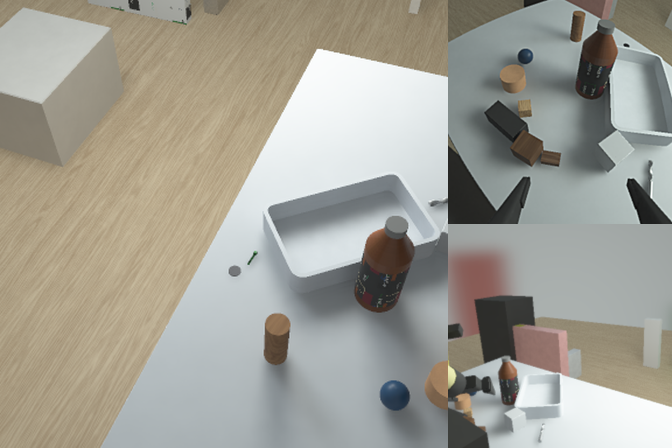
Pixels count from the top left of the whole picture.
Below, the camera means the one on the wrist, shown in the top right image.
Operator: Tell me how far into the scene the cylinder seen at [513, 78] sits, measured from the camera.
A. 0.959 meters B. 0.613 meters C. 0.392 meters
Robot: C
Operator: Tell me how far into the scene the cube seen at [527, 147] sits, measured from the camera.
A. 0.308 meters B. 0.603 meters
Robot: A
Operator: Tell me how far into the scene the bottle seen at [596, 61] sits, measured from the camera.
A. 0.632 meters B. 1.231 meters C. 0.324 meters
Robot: C
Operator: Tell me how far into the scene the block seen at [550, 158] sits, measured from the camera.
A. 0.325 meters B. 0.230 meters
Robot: A
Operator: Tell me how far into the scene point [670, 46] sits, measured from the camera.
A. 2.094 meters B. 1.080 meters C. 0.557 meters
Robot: A
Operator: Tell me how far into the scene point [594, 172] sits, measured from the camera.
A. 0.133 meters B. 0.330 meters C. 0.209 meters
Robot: B
